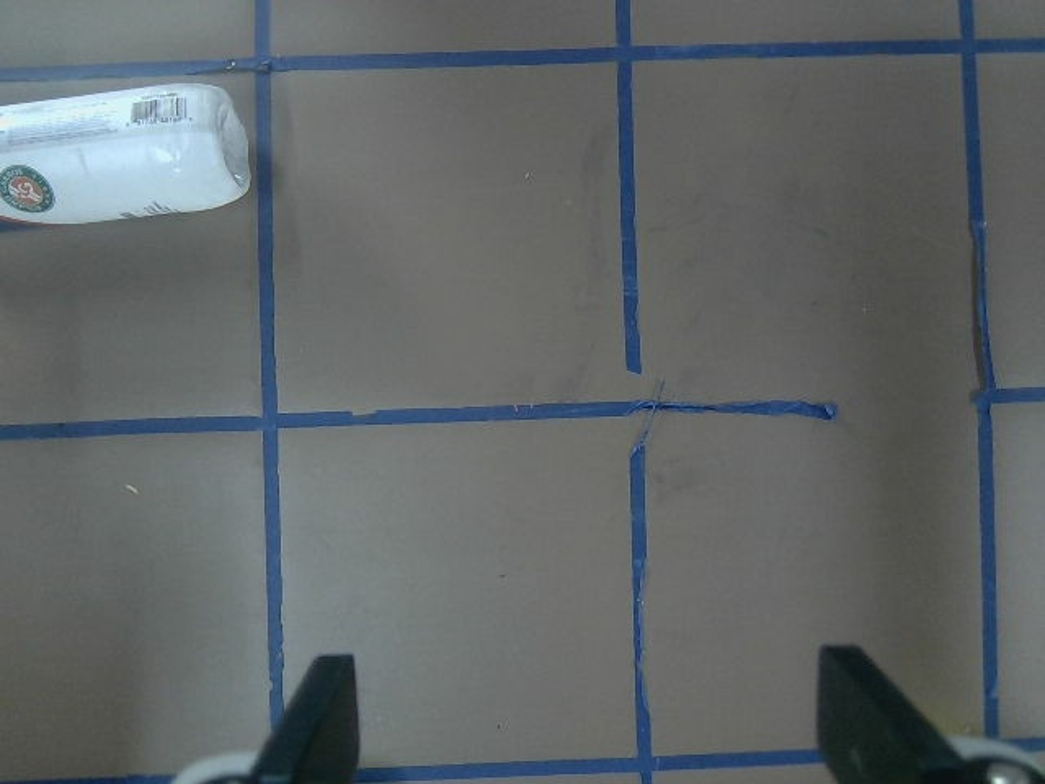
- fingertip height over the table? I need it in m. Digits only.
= 0.344
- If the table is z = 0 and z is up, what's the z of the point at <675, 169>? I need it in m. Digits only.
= 0.000
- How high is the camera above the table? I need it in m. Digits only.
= 0.504
